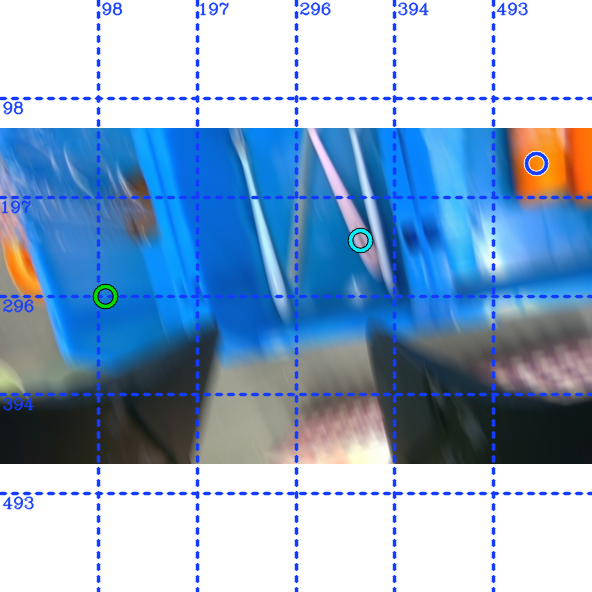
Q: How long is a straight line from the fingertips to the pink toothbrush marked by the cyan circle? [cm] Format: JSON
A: {"result_cm": 14.7}
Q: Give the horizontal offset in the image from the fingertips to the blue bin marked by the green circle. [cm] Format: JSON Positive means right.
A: {"right_cm": -18.9}
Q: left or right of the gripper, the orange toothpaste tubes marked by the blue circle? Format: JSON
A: {"result": "right"}
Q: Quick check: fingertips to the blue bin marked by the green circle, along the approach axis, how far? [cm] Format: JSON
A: {"result_cm": 10.8}
